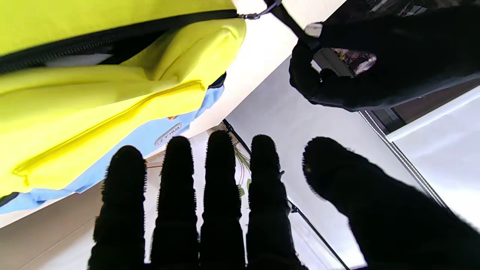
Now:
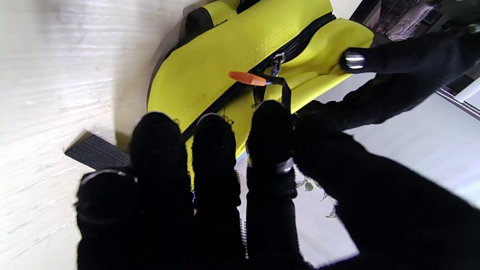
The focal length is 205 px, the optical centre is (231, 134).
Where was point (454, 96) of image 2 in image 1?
[385, 135]
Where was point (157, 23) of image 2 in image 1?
out of view
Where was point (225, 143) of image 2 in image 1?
moved
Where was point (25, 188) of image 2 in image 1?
out of view
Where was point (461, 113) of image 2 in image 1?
[388, 151]
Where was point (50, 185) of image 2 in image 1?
out of view
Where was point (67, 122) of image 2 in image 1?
out of view
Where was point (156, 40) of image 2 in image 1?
out of view
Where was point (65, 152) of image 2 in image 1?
out of view
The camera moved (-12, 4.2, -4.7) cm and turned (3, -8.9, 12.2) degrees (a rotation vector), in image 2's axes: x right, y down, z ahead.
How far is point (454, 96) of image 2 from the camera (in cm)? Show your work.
Match in image 1: (385, 135)
Lens distortion: too large to triangulate
Depth by eye ~ 79.7 cm
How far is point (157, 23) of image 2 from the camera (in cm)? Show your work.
Match in image 1: out of view, so can't triangulate
Depth by eye ~ 13.7 cm
